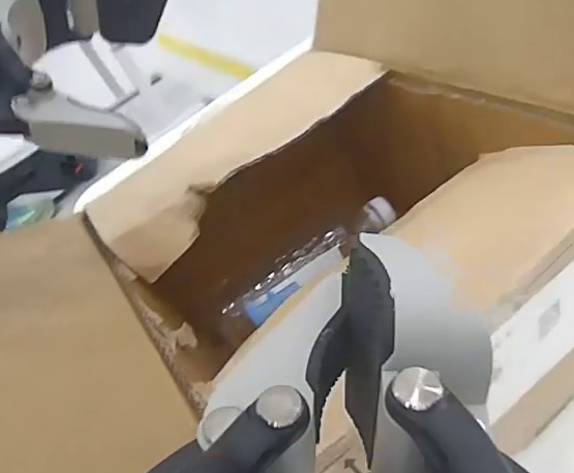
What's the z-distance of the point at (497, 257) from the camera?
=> That's 21.8cm.
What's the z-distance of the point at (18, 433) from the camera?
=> That's 22.1cm.
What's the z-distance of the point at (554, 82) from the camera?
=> That's 26.3cm.
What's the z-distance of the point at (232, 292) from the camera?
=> That's 44.7cm.
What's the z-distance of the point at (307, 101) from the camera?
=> That's 36.5cm.
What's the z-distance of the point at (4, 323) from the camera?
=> That's 28.5cm.
